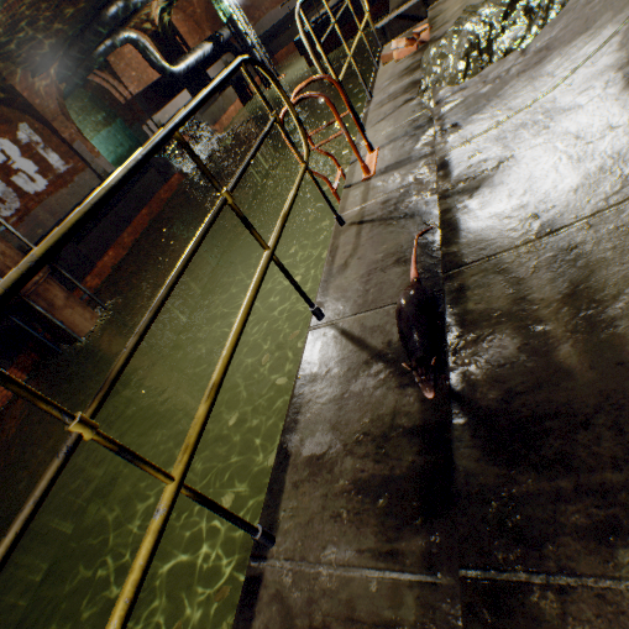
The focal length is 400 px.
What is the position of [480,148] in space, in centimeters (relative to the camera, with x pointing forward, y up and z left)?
(252, 103, -102)

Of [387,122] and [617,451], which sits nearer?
[617,451]

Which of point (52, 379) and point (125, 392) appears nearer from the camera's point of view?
point (52, 379)

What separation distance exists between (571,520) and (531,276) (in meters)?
0.92

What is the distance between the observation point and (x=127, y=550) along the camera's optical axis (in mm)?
9038

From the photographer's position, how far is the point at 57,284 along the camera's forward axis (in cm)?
876

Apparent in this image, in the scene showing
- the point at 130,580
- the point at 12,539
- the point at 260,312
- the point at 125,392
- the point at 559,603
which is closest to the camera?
the point at 12,539

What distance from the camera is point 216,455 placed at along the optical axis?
33.0ft

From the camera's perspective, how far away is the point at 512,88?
9.05 ft

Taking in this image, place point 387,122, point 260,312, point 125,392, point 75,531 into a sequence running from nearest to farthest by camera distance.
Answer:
1. point 387,122
2. point 75,531
3. point 125,392
4. point 260,312

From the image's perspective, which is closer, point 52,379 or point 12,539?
point 12,539

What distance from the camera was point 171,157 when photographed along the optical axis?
15590 mm

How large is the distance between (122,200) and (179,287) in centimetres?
350

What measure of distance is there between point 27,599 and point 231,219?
49.0 ft

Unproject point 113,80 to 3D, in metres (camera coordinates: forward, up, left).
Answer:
(16.85, 10.31, 8.92)

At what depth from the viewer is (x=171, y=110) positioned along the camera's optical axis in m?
19.8

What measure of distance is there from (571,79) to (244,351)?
11148 mm

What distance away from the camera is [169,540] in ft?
29.1

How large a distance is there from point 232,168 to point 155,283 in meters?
8.54

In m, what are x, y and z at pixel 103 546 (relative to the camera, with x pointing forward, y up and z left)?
(9.22, -5.56, 5.09)

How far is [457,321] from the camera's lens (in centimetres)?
171

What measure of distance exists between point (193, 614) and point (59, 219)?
41.8 ft

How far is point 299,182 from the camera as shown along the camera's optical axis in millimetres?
2620
